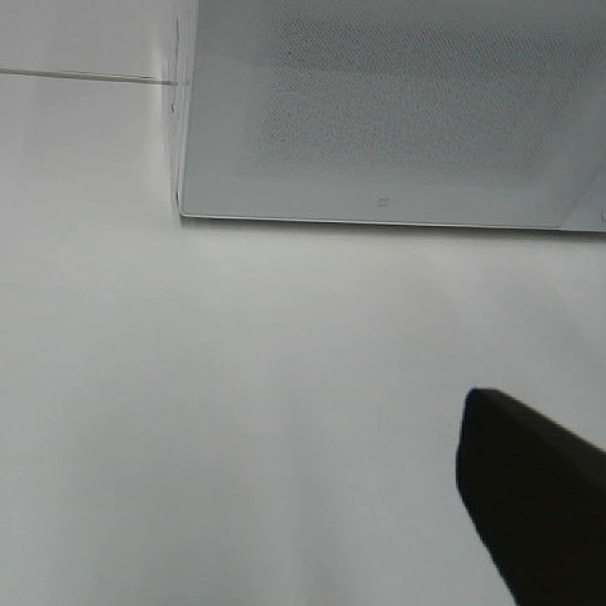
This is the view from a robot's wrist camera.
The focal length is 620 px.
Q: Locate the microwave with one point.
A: (398, 112)
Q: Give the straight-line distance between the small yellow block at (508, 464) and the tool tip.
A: I can't spot any small yellow block.
